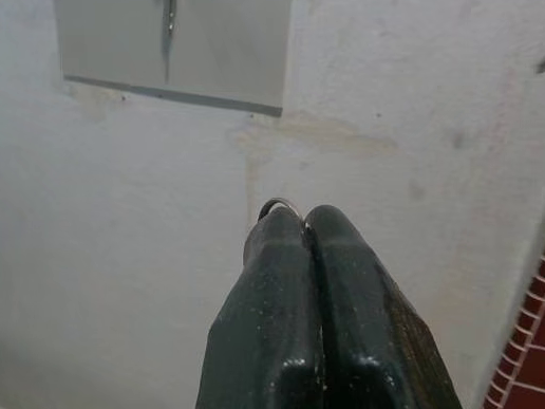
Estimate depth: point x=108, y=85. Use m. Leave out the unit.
0.511

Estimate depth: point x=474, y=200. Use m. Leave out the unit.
0.417

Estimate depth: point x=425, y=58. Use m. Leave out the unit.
0.385

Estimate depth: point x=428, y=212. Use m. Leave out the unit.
0.437

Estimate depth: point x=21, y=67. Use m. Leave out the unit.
0.554

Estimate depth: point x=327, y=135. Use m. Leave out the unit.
0.442

